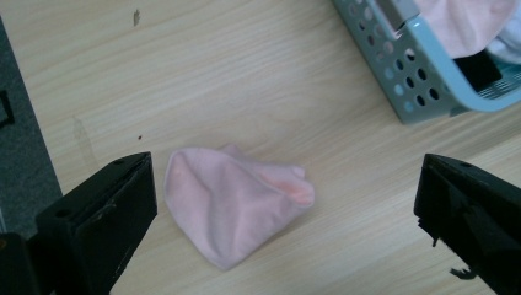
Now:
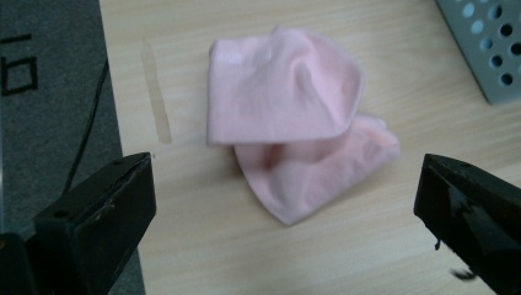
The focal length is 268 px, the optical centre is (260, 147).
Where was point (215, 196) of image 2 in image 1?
[162, 253]
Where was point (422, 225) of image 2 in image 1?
[350, 249]
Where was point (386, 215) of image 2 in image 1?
[316, 246]
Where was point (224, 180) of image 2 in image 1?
[168, 238]
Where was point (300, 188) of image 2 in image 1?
[234, 236]
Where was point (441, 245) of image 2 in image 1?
[367, 264]
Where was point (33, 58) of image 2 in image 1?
[4, 91]
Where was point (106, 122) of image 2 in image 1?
hidden
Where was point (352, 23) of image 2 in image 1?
[267, 65]
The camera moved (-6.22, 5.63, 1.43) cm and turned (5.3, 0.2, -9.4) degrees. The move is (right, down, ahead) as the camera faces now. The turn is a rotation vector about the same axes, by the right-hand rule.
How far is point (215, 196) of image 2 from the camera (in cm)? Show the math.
In image 1: (162, 253)
Lens distortion: small
Without the rotation = (162, 253) rotated by (-5.3, -0.2, 9.4) degrees = (138, 264)
Parallax in x = 138 - 215 = -77 px
Pixels from centre = 138 - 260 = -122 px
Depth = (focal length × move right - pixels from centre × move ahead) / parallax = (268 × (-6.22) - (-122) × 1.43) / (-77) = (-1666.96 - (-174.46)) / (-77) = -1492.5 / (-77) = 19.4 cm
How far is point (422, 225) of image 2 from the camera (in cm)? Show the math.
In image 1: (350, 249)
Lens distortion: small
Without the rotation = (350, 249) rotated by (-5.3, -0.2, 9.4) degrees = (332, 292)
Parallax in x = 332 - 422 = -90 px
Pixels from centre = 332 - 260 = 72 px
Depth = (focal length × move right - pixels from centre × move ahead) / parallax = (268 × (-6.22) - 72 × 1.43) / (-90) = (-1666.96 - 102.96) / (-90) = -1769.92 / (-90) = 19.7 cm
